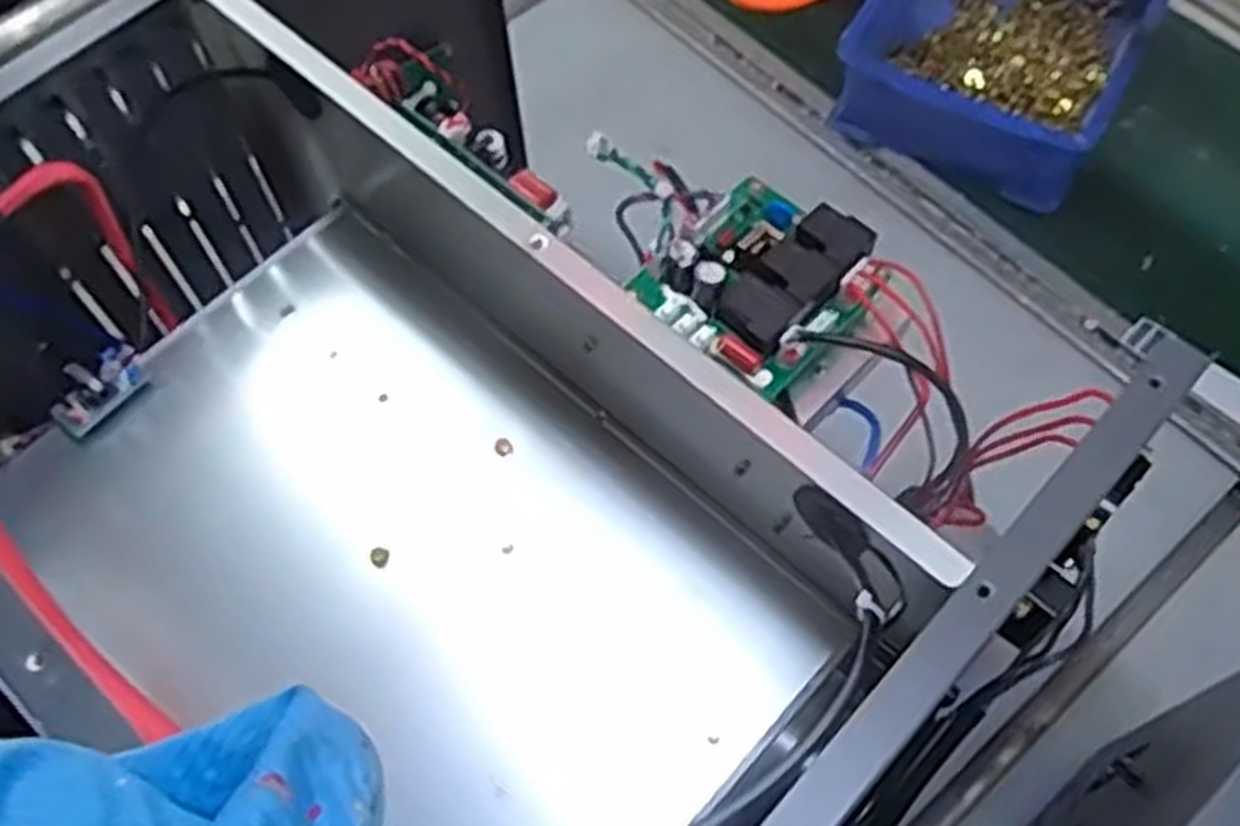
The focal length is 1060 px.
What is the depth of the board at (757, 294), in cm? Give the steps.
Opposite edges: (604, 151), (876, 246)
Actual span ≈ 13.7 cm
Span in the image = √((876 - 604)² + (246 - 151)²) = 288 px
Depth = focal length · actual span / span in the image = 1060 · 13.7 / 288 = 50.4 cm
